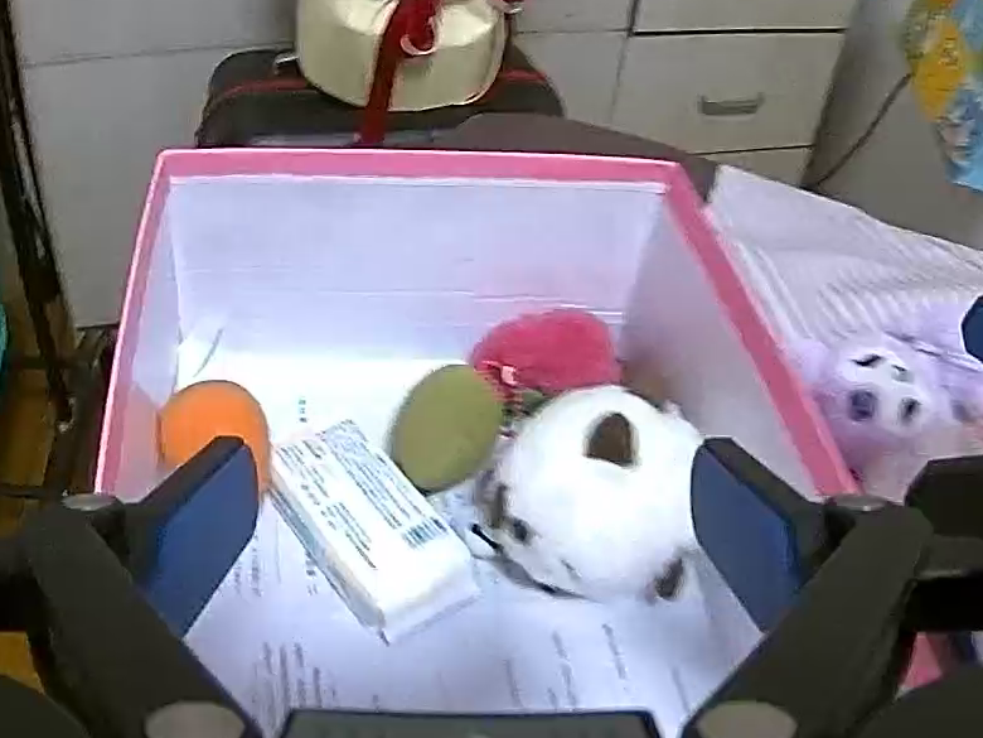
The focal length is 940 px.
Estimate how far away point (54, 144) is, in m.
0.987
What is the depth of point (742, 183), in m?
0.596
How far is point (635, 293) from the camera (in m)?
0.400
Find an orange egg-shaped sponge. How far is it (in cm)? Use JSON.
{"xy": [212, 410], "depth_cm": 32.0}
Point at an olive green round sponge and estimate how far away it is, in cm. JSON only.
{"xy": [442, 438], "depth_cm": 34.2}
